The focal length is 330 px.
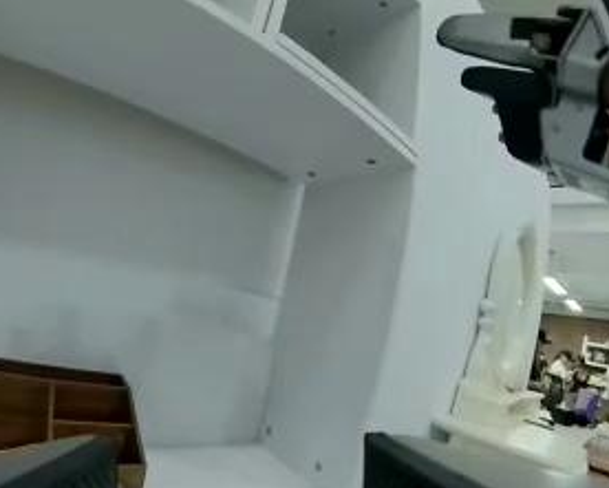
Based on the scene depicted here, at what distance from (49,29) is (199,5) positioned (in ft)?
0.62

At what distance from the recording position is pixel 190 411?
0.47m

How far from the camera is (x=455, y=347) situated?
108.3 cm

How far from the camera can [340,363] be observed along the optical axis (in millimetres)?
481

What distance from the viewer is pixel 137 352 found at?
432mm

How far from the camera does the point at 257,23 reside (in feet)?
0.98

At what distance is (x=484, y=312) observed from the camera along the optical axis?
121.3cm

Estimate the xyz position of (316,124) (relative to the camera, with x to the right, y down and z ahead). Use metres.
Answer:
(0.019, -0.157, 0.437)

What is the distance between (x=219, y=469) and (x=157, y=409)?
0.13 meters

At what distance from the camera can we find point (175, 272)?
0.49 metres

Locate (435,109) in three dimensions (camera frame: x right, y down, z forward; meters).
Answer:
(0.394, -0.398, 0.965)

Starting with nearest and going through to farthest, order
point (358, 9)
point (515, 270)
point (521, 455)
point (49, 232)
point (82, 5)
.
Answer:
point (82, 5) < point (49, 232) < point (358, 9) < point (521, 455) < point (515, 270)

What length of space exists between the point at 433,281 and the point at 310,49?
68.1cm

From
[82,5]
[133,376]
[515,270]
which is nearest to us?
[82,5]

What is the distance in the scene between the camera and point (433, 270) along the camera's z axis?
94.6cm

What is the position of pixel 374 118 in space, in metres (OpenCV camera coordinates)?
(0.090, -0.159, 0.419)

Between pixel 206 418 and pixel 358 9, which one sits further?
pixel 358 9

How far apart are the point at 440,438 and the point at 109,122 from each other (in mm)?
1281

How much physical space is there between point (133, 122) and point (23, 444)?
0.46 m

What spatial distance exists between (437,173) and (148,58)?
840mm

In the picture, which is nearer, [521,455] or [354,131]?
[354,131]

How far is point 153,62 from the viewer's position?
1.117 ft
